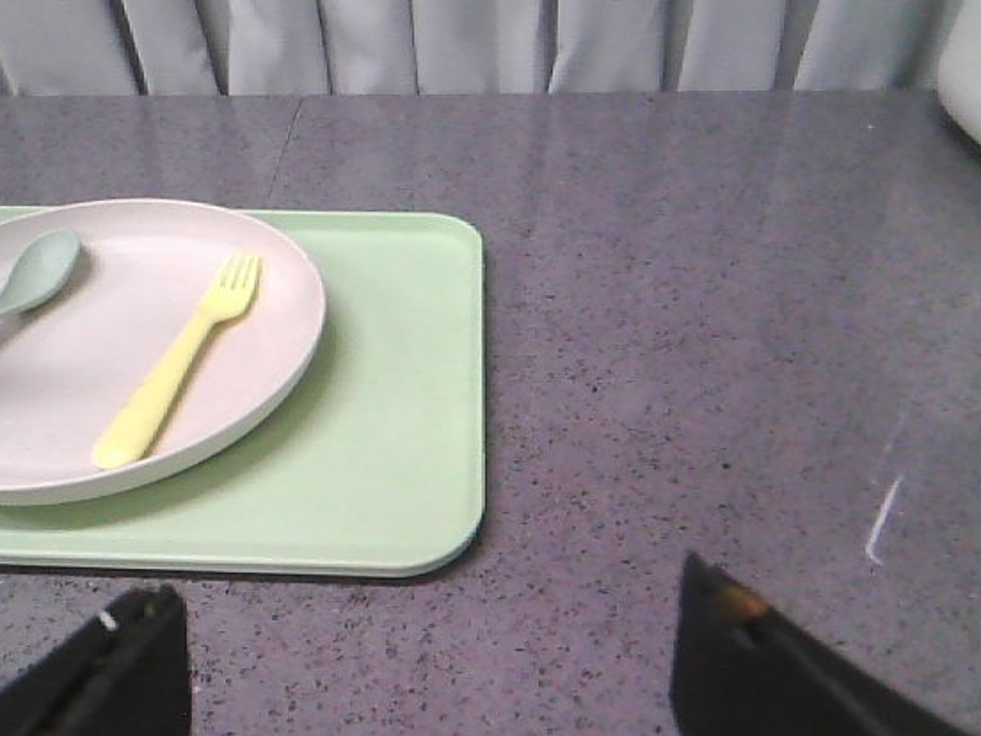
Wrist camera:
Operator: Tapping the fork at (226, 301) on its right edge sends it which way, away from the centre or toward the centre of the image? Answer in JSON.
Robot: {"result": "away from the centre"}
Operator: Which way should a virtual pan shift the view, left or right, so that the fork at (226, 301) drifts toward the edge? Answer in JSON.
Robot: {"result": "right"}
